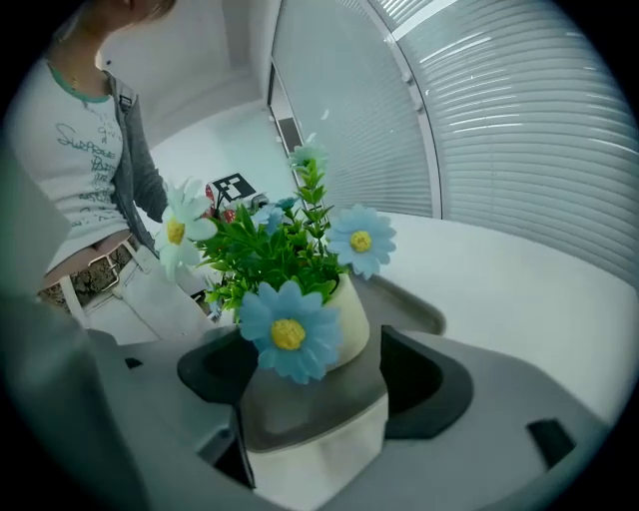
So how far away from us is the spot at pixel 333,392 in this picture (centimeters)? 10.6 cm.
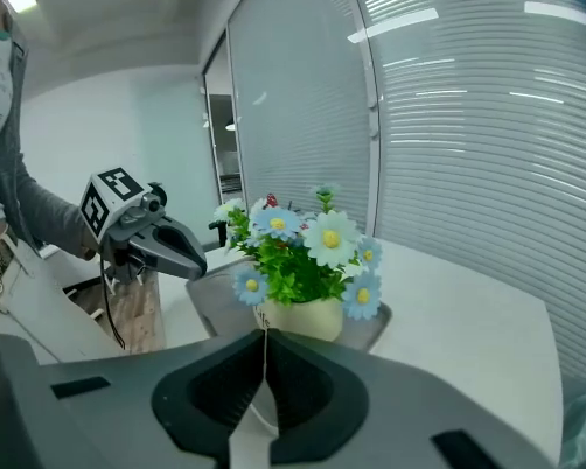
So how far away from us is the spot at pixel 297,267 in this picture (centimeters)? 16.0 cm.
